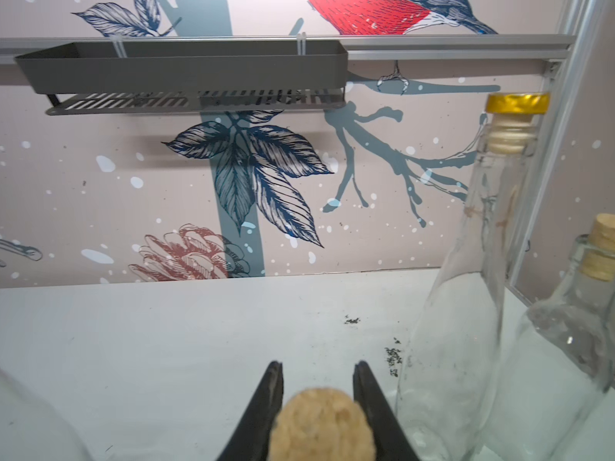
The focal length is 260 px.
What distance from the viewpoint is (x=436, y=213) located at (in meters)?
0.572

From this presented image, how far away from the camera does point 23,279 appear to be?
613mm

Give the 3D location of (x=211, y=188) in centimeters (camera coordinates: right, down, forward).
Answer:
(-19.8, -8.3, 55.0)

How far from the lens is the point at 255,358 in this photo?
1.325 feet

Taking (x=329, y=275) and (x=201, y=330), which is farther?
(x=329, y=275)

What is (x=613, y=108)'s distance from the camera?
37.2 centimetres

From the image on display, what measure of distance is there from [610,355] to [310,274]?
0.501m

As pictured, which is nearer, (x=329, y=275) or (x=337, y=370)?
(x=337, y=370)

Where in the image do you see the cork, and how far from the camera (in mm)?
[322,426], 67 mm

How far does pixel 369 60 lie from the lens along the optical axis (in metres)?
0.416

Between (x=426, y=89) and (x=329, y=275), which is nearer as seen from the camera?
(x=426, y=89)

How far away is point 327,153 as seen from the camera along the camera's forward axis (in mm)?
526

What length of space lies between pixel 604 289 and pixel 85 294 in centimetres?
76.7

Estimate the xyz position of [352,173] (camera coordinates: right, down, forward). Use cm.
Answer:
(9.6, -11.2, 54.1)

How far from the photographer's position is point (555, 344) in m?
0.173

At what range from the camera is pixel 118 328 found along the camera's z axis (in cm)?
47.0

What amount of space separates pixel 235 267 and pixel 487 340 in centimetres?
52.8

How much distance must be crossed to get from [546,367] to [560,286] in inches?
2.20
